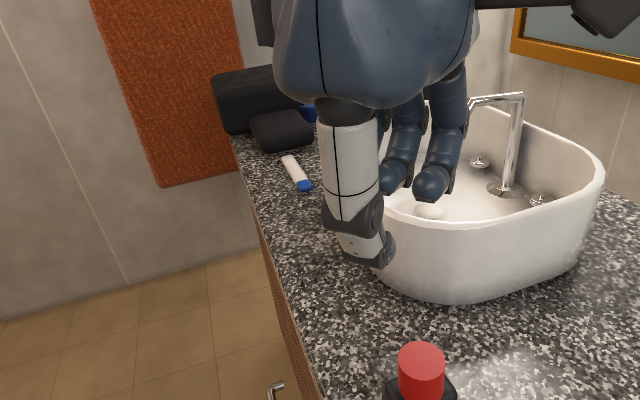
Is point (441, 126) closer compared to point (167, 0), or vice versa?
point (441, 126)

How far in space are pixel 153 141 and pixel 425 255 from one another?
1.246 meters

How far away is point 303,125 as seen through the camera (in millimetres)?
1009

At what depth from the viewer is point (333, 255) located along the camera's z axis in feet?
2.133

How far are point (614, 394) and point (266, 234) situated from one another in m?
0.519

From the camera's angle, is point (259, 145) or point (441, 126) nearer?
point (441, 126)

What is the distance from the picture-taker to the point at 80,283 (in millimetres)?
1887

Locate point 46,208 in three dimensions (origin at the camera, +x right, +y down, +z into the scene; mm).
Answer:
(-1130, 35, 1679)

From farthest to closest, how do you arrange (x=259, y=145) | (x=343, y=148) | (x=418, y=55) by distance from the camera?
(x=259, y=145) > (x=343, y=148) > (x=418, y=55)

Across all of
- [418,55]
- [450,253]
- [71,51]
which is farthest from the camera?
[71,51]

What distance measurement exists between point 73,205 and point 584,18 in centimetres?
193.6

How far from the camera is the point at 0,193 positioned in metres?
1.597

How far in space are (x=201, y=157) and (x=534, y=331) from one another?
51.91 inches

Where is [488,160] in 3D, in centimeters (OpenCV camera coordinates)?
(32.8, -7.7, 79.0)

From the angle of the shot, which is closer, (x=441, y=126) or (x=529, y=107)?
(x=441, y=126)

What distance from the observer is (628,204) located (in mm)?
675

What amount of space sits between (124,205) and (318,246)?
4.570 ft

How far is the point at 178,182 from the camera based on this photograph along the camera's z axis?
157.3cm

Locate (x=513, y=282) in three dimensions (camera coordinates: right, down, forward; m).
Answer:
(0.251, 0.107, 0.527)

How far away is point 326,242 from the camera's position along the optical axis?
2.233 feet

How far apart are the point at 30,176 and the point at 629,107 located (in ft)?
7.479

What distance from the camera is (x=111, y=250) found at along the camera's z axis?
1.857 metres

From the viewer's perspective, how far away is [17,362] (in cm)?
164.3
